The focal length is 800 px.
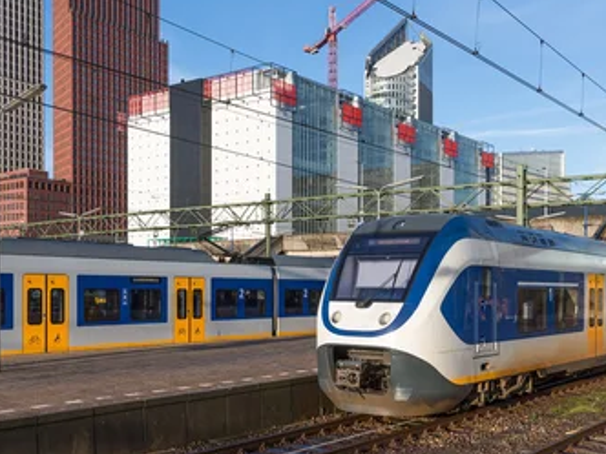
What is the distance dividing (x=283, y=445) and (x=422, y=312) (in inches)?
119

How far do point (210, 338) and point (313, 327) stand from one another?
267 inches

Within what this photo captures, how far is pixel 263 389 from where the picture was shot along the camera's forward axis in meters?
14.7

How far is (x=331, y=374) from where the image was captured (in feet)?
43.7

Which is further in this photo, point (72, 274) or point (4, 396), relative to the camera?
point (72, 274)

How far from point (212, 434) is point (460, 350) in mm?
4326

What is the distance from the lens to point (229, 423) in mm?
13874

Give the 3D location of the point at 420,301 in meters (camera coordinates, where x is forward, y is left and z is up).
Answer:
(12.70, -1.82, -1.16)

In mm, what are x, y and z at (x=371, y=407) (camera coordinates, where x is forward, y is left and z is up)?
(12985, -1073, -2866)

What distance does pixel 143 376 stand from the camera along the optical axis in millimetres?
16669

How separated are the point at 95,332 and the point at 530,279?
1212 cm

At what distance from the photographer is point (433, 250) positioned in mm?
13126

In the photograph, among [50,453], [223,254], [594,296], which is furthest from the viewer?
[223,254]

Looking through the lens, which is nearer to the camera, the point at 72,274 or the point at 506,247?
the point at 506,247

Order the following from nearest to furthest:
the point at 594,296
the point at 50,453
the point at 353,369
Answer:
the point at 50,453
the point at 353,369
the point at 594,296

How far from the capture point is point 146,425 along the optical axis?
12370 mm

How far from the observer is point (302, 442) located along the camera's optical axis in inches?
517

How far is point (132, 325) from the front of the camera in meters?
23.3

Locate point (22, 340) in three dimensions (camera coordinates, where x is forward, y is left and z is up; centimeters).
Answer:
(2044, 723, -293)

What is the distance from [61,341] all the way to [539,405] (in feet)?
40.1

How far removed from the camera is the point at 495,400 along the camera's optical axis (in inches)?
633

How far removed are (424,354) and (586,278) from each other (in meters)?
7.69

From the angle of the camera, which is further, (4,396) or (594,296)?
(594,296)
